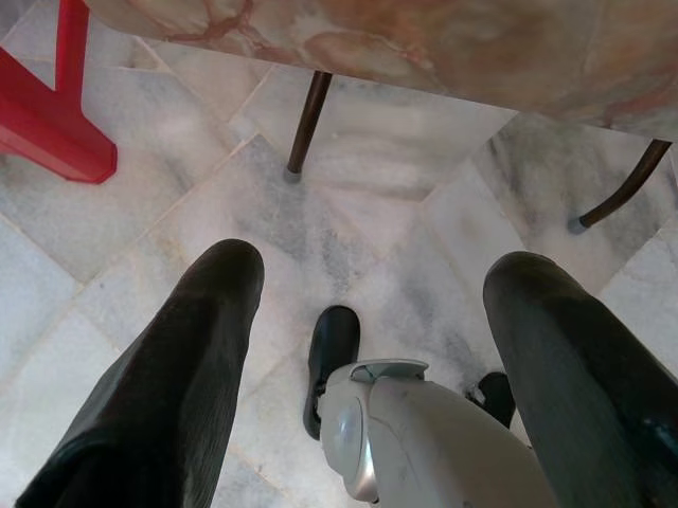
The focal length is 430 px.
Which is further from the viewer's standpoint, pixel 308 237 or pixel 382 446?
pixel 308 237

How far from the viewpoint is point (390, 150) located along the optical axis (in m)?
0.679

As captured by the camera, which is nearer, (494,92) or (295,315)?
(494,92)

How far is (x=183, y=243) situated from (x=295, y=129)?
24.2cm

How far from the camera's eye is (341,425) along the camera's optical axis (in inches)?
13.21

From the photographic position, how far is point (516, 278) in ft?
0.304

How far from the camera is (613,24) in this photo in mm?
297

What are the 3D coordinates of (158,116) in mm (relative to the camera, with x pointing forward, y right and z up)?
(638, -279, 204)

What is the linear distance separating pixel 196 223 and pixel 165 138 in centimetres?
13.7

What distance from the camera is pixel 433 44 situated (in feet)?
1.139

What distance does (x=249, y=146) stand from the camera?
2.137ft

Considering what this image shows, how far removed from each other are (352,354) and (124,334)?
33.3 centimetres

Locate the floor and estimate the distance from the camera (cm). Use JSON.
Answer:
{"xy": [137, 234], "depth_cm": 62.7}

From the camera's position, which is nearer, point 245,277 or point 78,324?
point 245,277

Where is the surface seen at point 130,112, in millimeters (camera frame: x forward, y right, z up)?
(634, -318, 210)

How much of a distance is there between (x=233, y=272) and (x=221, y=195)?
585 mm

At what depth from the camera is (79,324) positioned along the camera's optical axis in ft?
2.005

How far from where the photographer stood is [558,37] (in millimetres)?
318
